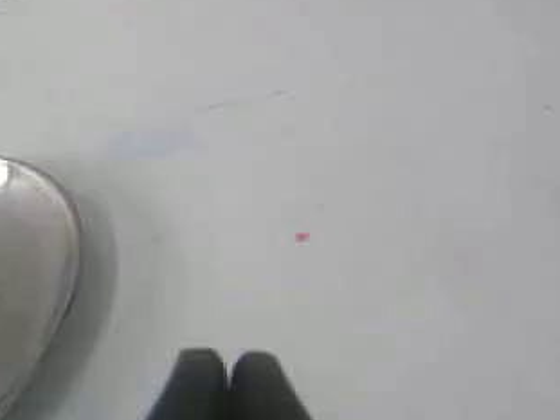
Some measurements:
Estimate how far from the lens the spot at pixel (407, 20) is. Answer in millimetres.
511 mm
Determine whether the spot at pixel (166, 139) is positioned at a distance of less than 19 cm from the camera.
No
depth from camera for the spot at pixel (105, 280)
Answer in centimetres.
40.0 cm
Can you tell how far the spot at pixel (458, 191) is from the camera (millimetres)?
384 mm
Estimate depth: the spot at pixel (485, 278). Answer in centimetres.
34.2 cm
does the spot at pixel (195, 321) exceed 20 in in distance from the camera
No
